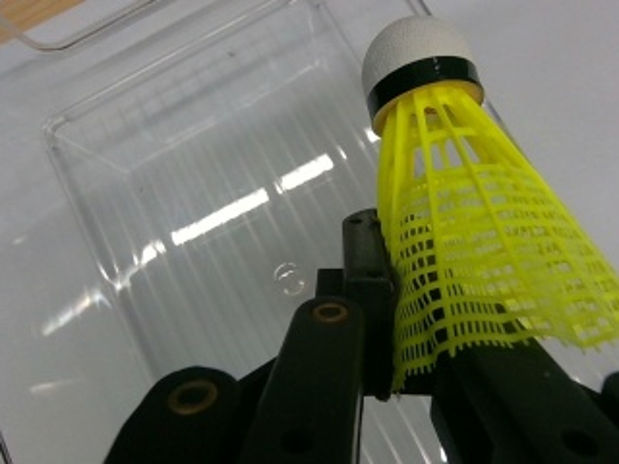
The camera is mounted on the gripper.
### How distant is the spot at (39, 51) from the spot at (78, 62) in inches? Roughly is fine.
Roughly 1 inch.

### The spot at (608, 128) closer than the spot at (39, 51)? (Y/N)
Y.

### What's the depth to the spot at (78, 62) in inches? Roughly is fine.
Roughly 9 inches.

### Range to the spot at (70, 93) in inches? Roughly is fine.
Roughly 9 inches.

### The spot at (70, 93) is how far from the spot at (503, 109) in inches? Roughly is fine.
Roughly 8 inches.

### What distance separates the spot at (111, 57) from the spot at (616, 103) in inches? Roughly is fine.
Roughly 10 inches.

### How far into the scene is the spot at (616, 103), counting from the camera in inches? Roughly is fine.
Roughly 7 inches.

